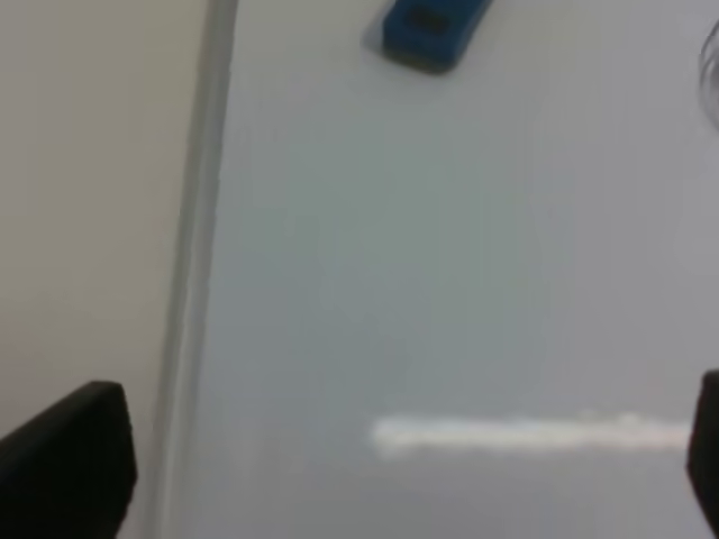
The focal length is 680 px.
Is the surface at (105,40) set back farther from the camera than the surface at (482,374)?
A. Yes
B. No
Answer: A
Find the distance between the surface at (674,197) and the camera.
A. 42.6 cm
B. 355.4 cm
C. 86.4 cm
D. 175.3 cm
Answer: A
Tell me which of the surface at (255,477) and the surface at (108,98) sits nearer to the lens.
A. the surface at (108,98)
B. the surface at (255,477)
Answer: B
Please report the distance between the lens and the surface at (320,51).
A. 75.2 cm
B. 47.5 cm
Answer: B
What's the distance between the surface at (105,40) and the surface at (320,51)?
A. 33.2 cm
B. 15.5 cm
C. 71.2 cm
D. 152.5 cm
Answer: B
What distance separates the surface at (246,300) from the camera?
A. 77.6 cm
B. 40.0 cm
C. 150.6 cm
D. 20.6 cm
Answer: B
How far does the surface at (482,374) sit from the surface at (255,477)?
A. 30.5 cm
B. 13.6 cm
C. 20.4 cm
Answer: B
